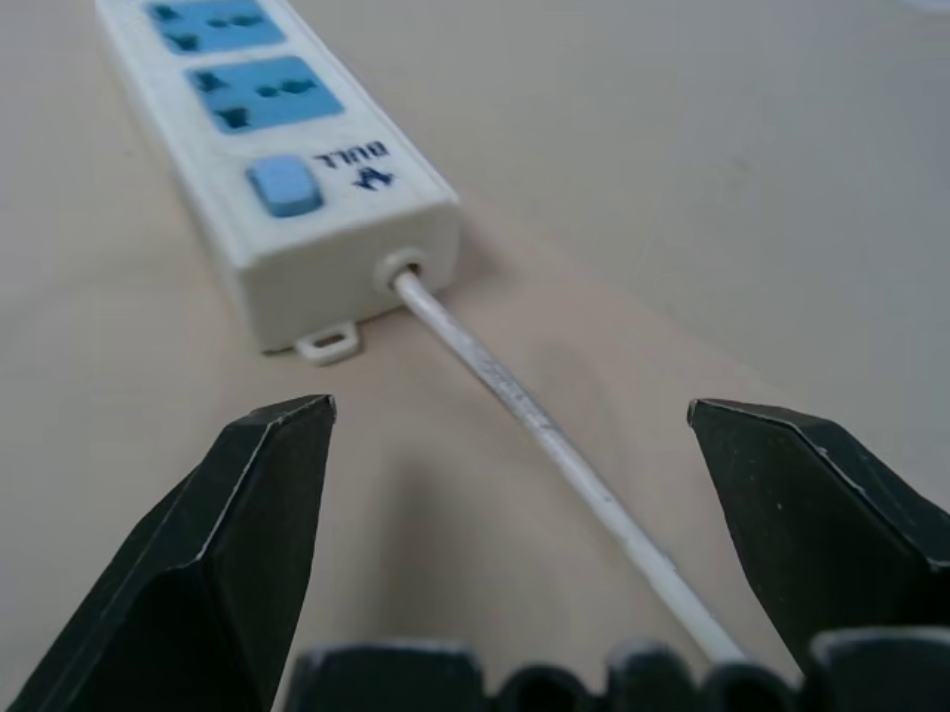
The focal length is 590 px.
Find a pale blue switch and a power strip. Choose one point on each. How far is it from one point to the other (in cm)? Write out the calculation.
Pale blue switch: pixel (282, 178), depth ~ 13.8 cm
Power strip: pixel (315, 199), depth ~ 13.7 cm
Gap across the image ~ 0.9 cm
Depth gap = 13.8 - 13.7 = 0.1 cm
Straight-line distance = sqrt(gap across the image**2 + depth gap**2) = sqrt(0.9**2 + 0.1**2) = 0.9 cm
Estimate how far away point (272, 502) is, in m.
0.072
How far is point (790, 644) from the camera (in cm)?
7.7
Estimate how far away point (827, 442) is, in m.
0.072
